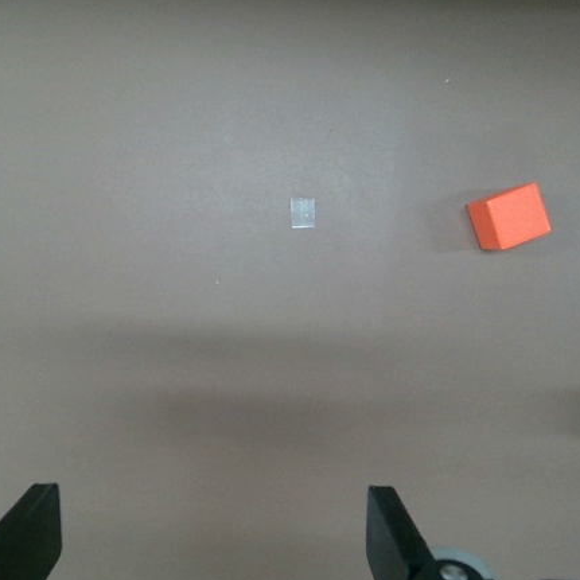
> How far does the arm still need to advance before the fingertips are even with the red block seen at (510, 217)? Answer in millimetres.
334
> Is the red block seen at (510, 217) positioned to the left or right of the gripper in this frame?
right
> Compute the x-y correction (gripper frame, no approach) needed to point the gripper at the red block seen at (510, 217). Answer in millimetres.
256 to the right and 112 up
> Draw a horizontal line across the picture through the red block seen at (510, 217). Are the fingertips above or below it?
below
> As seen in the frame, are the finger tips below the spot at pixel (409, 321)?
yes
